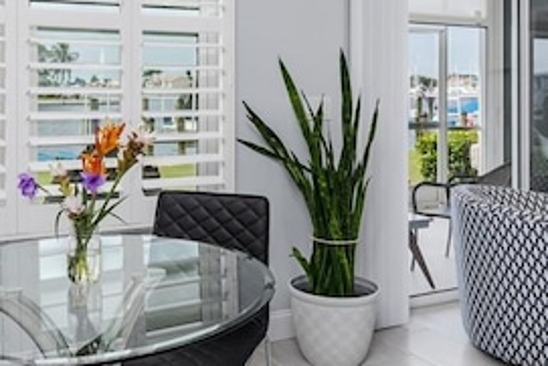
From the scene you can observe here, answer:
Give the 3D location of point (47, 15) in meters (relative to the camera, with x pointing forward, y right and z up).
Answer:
(2.81, -0.98, 0.72)

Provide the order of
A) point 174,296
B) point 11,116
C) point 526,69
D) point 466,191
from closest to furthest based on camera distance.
1. point 174,296
2. point 11,116
3. point 466,191
4. point 526,69

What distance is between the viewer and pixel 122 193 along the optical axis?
3.05 metres

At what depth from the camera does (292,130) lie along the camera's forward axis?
3.49 meters

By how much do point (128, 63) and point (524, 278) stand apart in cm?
200

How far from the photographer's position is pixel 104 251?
2.26m

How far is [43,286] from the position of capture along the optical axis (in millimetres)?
1897

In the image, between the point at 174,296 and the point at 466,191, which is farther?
the point at 466,191

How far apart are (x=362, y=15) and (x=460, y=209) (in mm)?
1105

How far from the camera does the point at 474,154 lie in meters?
4.27

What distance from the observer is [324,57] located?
354 centimetres

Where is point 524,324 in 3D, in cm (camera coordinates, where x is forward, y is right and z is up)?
(313, 110, -61)

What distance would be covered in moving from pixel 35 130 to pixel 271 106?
1.18 m

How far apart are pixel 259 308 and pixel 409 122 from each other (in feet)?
7.73

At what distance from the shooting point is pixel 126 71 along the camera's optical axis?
3000 mm

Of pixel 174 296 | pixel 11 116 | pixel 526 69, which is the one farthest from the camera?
pixel 526 69

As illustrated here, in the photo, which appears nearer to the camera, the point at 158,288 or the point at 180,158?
the point at 158,288

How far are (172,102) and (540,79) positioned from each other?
2.61 metres

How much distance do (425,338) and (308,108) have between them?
1333mm

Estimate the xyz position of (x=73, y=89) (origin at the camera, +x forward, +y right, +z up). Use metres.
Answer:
(2.89, -0.88, 0.41)

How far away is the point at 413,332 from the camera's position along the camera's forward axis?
3718 millimetres

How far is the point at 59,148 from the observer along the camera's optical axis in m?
2.93

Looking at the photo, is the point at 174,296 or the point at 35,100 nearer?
the point at 174,296
